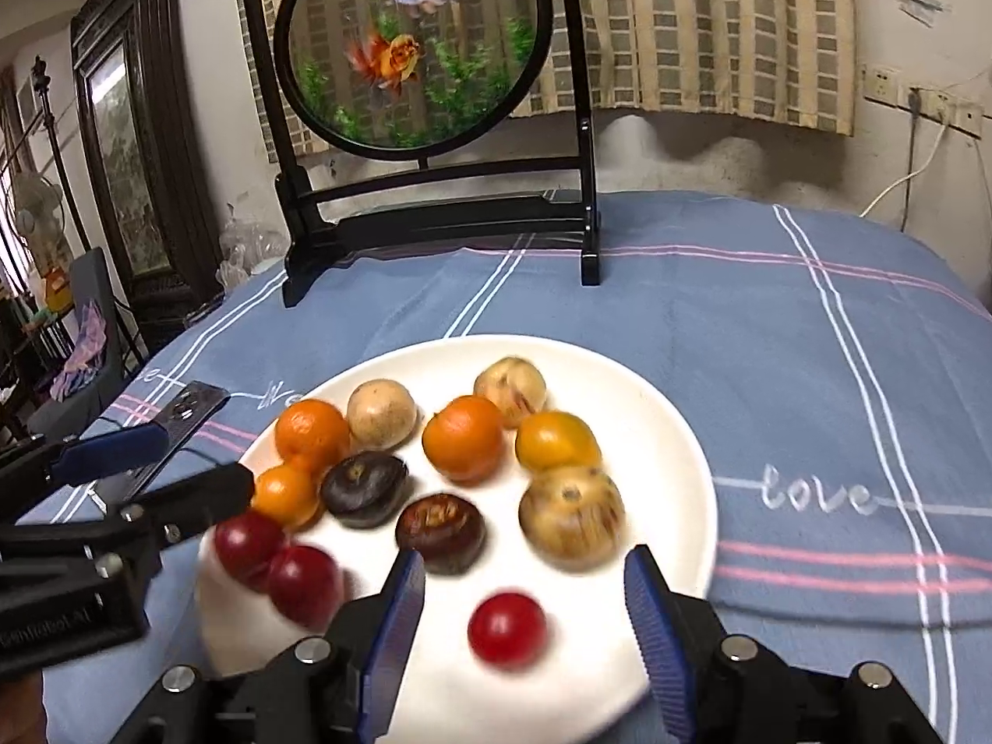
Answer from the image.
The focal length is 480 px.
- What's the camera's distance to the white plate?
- 6.3 in
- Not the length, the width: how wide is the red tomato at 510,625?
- 1.2 in
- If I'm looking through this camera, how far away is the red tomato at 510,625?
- 6.4 in
